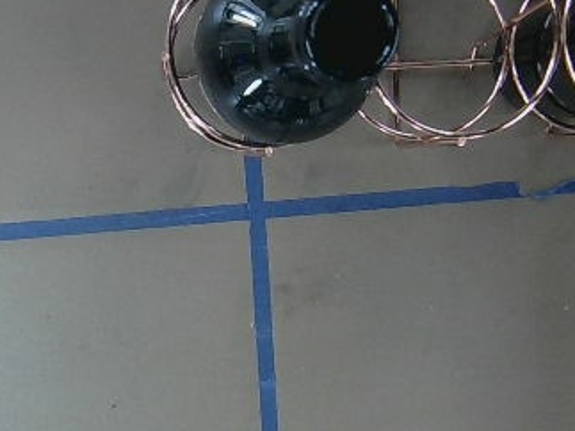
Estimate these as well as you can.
Not the pixel distance, the real one: how far is the surface at (15, 405) from the surface at (123, 57)? Report lengths in cm. Tell me briefly.
Answer: Roughly 21.2 cm.
What's the length of the vector from the surface at (494, 364) to the surface at (32, 8)? Report lengths in cm. Tell me briefly.
Answer: Around 33.9 cm.
Depth to the surface at (32, 8), please. Report lengths in cm. Tell me briefly.
Answer: Approximately 45.9 cm.
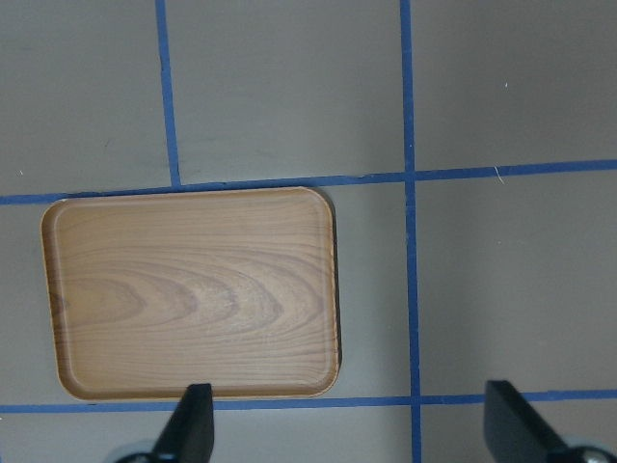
Not the pixel distance, the real one: how far is the surface at (576, 312) from the surface at (274, 174)? Report lengths in cm. Tell me briefly.
Answer: Roughly 34.4 cm.
What's the length of the vector from the surface at (560, 267) to the surface at (188, 26)? Report lengths in cm. Tell me briefly.
Answer: Around 45.1 cm.
Depth to the surface at (576, 312), please. Report lengths in cm. Tell me briefly.
Answer: Approximately 46.2 cm.
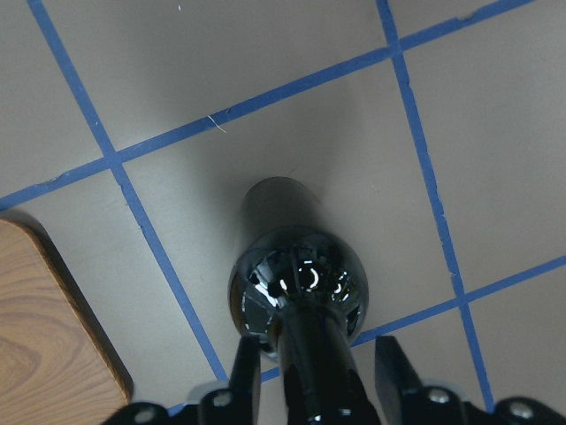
Not the pixel distance, the real one: how far is the surface at (56, 173) from the surface at (53, 142)? Report lengths in cm. Tell me briefly.
Answer: Roughly 2.5 cm.
What's the length of the vector from the surface at (76, 388) to the surface at (129, 261)? Report lengths in cm. Tell me briefly.
Answer: Around 13.7 cm.
Depth to the surface at (129, 261), please. Report lengths in cm. Tell me briefly.
Answer: Approximately 35.4 cm.
